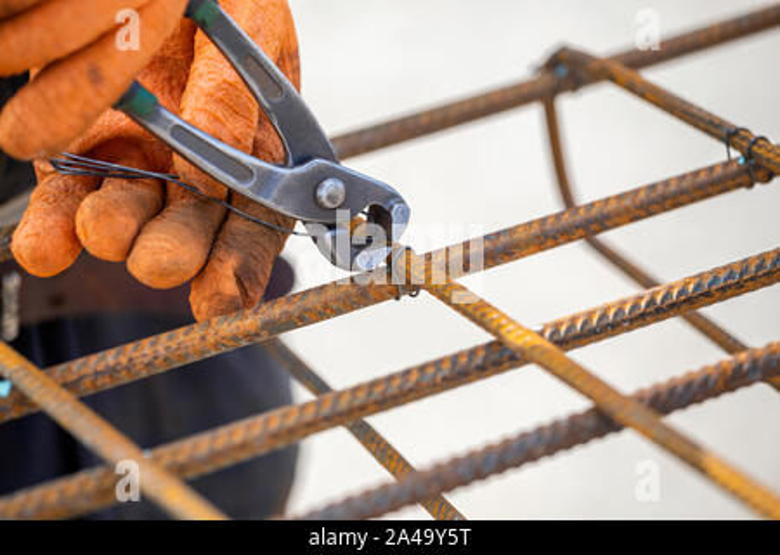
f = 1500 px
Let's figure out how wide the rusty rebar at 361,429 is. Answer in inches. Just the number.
0.3
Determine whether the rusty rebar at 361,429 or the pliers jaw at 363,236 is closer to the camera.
pliers jaw
